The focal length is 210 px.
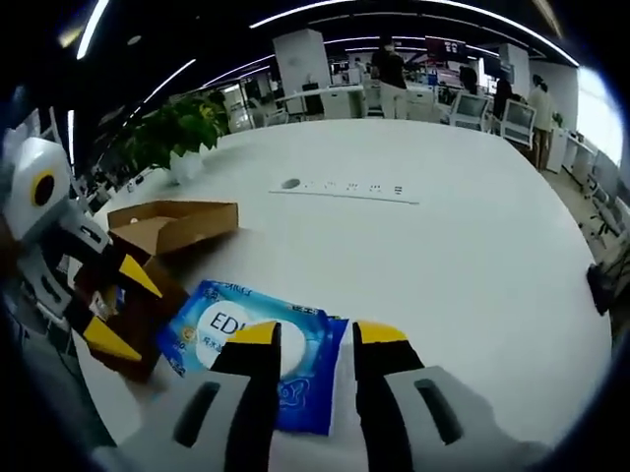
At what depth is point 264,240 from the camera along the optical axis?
30.3cm

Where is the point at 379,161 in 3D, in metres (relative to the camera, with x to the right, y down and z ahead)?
(0.143, -0.159, 0.433)

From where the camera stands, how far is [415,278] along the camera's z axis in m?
0.210

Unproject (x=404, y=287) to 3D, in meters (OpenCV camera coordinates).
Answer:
(0.096, 0.060, 0.206)

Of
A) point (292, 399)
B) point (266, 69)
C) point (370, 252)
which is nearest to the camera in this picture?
point (292, 399)

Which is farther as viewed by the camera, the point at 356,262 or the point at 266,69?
the point at 266,69

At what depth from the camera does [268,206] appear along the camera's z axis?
0.372m

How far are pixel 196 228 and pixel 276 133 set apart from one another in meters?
0.704

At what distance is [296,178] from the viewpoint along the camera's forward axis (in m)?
0.432

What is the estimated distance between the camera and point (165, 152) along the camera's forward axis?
1.451ft

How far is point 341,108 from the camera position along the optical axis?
2.565 m

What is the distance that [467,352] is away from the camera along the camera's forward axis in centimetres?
13.4

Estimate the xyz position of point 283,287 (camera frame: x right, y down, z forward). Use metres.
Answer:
(-0.039, 0.065, 0.236)

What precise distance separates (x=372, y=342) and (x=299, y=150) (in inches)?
22.17

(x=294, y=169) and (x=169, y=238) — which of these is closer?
(x=169, y=238)

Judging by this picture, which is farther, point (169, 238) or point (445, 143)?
point (445, 143)

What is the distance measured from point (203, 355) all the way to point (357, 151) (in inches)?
20.21

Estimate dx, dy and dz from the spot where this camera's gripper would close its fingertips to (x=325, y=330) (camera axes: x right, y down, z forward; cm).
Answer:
(-0.4, 2.3, 2.3)

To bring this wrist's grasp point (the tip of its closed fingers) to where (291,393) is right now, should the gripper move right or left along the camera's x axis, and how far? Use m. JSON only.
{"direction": "left", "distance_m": 0.028}

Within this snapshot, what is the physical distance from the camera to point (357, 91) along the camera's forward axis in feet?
8.298

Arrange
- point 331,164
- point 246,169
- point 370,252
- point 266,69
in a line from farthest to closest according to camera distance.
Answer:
point 266,69
point 246,169
point 331,164
point 370,252

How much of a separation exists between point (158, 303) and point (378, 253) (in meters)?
0.277

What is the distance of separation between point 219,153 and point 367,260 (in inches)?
31.14

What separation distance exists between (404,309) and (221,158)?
76.4cm

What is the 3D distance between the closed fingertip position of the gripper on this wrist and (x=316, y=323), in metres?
0.038

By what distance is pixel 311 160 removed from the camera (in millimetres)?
492

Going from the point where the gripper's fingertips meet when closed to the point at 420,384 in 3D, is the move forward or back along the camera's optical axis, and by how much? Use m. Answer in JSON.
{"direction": "back", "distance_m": 0.077}
